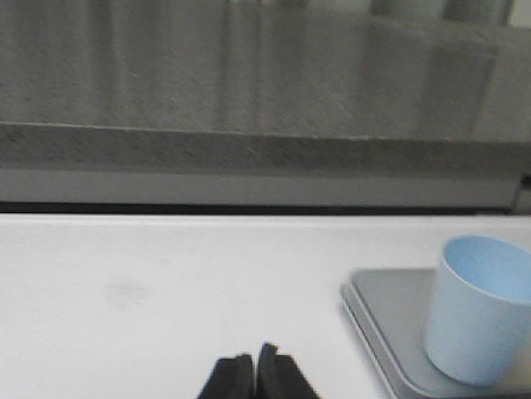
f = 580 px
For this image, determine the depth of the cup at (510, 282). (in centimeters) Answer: Around 42.1 cm.
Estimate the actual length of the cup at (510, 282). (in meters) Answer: About 0.103 m.
